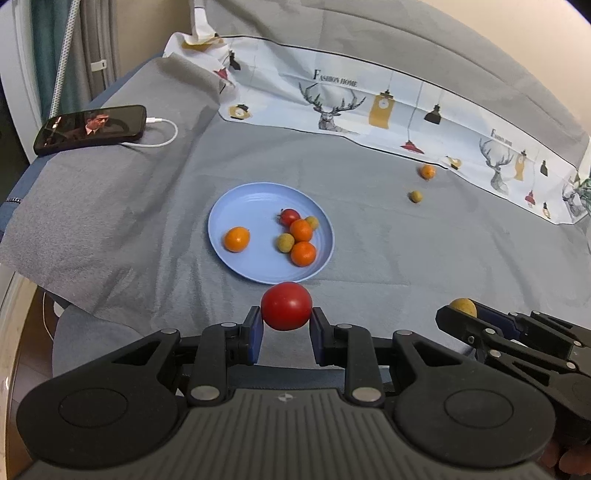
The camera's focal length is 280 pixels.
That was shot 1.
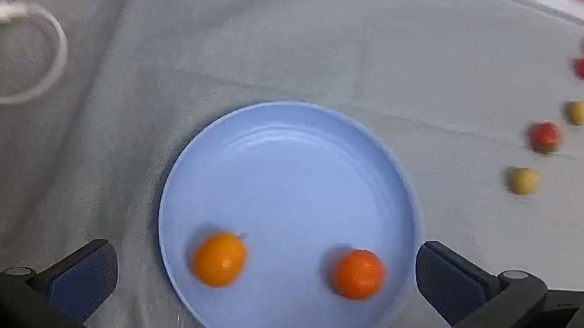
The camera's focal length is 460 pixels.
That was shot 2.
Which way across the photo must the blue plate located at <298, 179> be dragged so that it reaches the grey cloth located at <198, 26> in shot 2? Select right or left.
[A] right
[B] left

B

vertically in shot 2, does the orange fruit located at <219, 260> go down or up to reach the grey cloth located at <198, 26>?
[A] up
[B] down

A

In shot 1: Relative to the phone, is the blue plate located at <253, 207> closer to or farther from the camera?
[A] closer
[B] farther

B

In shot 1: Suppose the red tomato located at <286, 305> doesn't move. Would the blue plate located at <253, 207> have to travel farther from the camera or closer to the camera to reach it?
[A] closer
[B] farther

A

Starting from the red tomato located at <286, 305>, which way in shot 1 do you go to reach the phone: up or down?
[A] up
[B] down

A

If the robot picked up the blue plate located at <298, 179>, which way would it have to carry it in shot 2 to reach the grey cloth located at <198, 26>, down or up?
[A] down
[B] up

B

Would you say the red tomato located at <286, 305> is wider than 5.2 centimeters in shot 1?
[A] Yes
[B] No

B

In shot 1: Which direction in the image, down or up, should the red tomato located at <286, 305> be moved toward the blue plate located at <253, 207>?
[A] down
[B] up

B

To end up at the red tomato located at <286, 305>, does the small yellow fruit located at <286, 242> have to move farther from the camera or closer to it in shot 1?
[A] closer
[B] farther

A

